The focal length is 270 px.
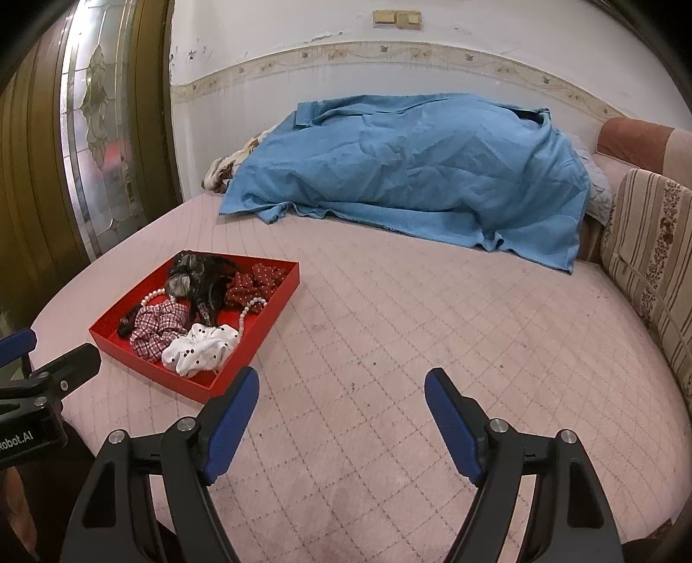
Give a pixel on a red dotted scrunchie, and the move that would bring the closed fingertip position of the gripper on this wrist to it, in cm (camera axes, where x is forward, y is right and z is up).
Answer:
[255, 282], offset (22.3, -11.9, 5.9)

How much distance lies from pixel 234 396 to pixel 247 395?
1.0cm

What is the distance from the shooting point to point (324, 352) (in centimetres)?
29.2

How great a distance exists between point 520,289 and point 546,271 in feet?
0.47

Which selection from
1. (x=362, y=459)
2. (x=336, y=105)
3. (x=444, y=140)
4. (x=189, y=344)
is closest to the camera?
(x=362, y=459)

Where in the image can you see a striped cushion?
[653, 243]

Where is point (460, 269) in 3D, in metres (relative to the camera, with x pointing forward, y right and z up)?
(0.445, 0.216, 0.052)

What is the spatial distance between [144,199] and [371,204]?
1042mm

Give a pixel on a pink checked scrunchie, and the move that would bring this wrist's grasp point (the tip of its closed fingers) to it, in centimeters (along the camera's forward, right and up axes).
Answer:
(158, 327), offset (13.4, -22.2, 0.2)

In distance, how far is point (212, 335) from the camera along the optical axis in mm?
257

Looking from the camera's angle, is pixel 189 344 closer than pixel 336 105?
Yes

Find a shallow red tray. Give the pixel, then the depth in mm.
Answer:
[260, 334], 287 mm

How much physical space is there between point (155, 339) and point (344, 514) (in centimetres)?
26.4

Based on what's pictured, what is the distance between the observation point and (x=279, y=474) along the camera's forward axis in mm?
174

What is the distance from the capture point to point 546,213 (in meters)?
0.49

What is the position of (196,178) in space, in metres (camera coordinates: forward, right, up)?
(1.124, -0.752, 0.623)

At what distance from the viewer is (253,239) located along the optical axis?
53.4 cm

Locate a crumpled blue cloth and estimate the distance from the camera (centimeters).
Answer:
(411, 173), 54.7 centimeters

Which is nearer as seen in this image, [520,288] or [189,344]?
[189,344]

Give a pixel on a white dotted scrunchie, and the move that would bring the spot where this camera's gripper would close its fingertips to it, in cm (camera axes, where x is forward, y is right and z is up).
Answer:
[201, 349], offset (8.4, -12.7, -0.9)

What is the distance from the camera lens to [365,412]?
0.749ft

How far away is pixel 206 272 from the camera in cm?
34.3

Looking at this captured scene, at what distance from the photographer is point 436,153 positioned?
0.51 meters
